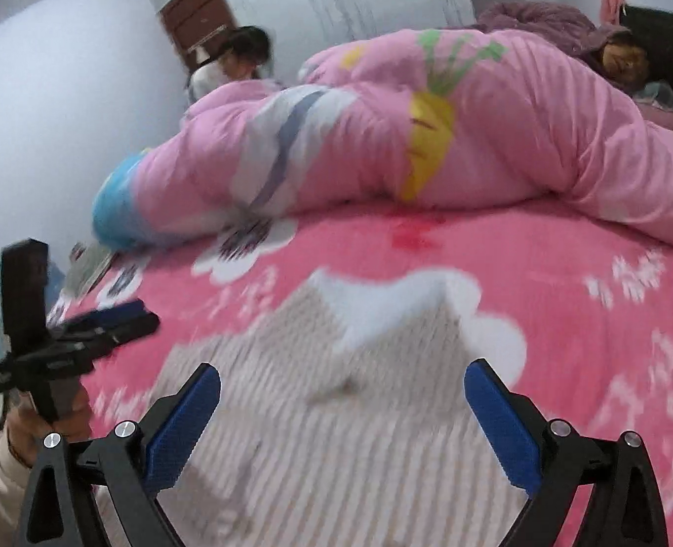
- Guess how far the surface at (202, 484) is from the lens. Report lengths in inches.
- 8.7 inches
- Depth check: is the surface at (435, 133) in front of the surface at (569, 471) from the camera's point of view? Return a boolean.
- False
- depth from camera for the surface at (451, 452)
Report lengths in inches.
- 7.4 inches
- does the camera sit more than 35 inches from the surface at (238, 104)
Return a boolean.
- False
- Find the distance between the surface at (326, 394) and the camera. Report lengths in inches.
- 10.6 inches
- Is the surface at (506, 412) nearer than 1 inch to the camera or not? Return a boolean.
- False
